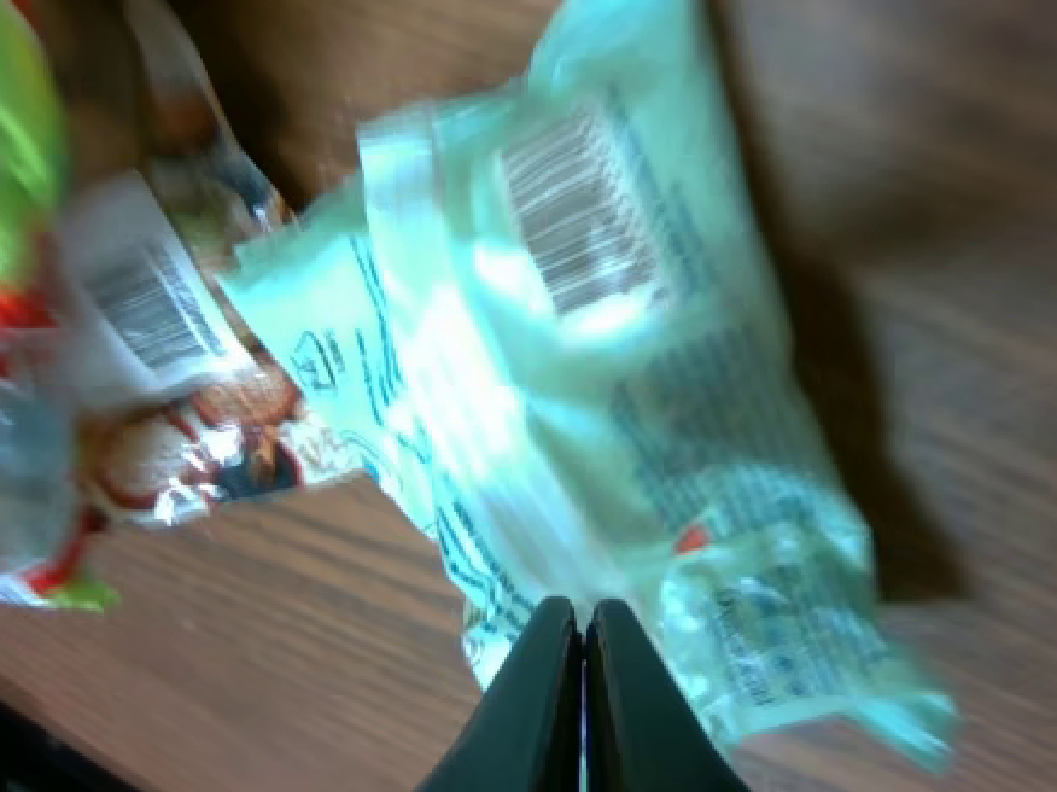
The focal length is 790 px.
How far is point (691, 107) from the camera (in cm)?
9.7
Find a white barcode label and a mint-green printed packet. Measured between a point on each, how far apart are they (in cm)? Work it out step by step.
White barcode label: at (573, 199), depth ≈ 9.5 cm
Mint-green printed packet: at (626, 479), depth ≈ 10.3 cm
Offset in the image plane ≈ 3.6 cm
Depth offset = 10.3 - 9.5 = 0.8 cm
Total distance = √(offset in the image plane² + depth offset²) = √(3.6² + 0.8²) = 3.7 cm
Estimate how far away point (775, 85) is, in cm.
11.0
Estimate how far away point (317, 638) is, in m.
0.21
